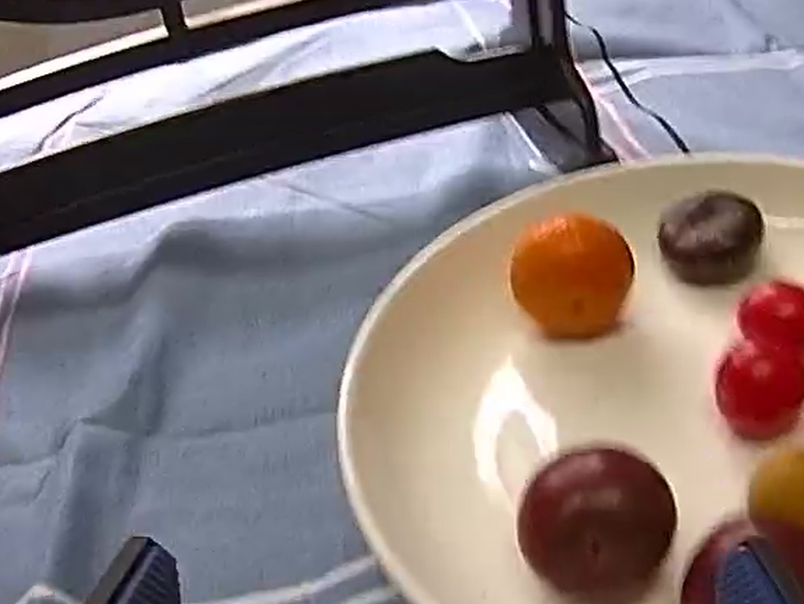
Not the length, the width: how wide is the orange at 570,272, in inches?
roughly 1.8 in
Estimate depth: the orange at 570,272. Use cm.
roughly 30.3 cm
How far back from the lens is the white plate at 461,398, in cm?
roughly 28.6 cm
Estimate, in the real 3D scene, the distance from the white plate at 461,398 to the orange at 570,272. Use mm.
roughly 60 mm
